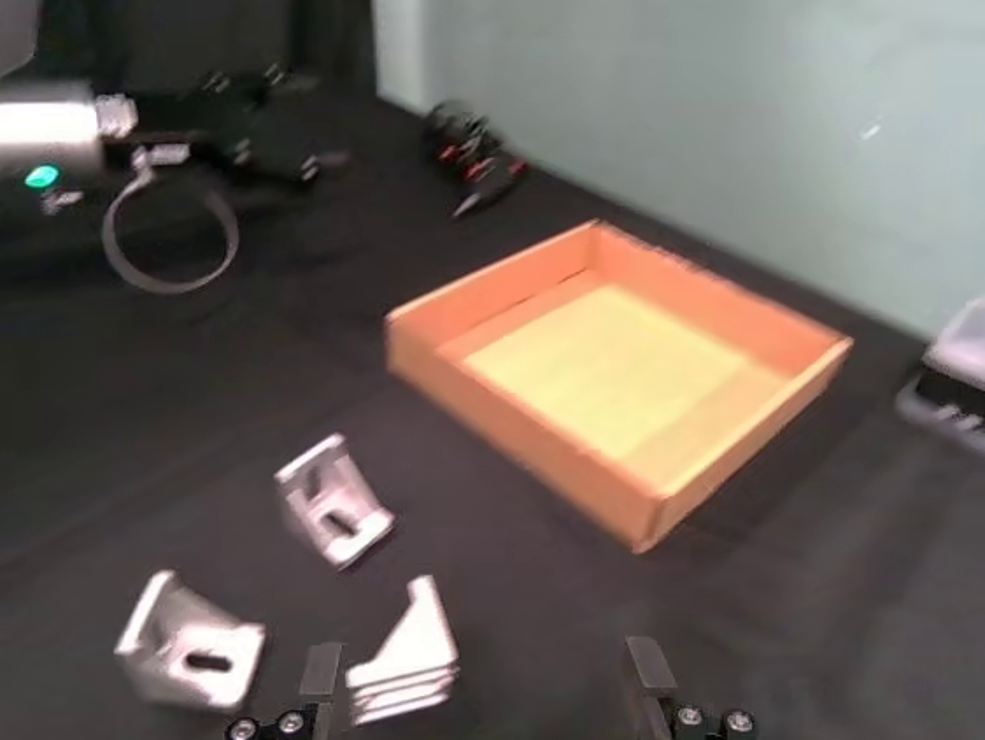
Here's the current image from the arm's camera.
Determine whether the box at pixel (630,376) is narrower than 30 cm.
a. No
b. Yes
b
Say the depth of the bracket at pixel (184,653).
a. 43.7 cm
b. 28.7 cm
b
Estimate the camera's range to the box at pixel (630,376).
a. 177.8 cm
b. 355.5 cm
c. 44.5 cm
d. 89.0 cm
c
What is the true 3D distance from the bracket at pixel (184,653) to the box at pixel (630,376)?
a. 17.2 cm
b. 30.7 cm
b
